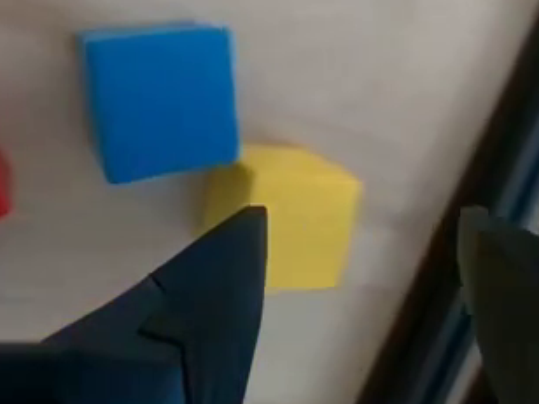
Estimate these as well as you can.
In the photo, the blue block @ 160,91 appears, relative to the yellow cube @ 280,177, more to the left.
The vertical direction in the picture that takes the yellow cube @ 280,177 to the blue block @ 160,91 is up.
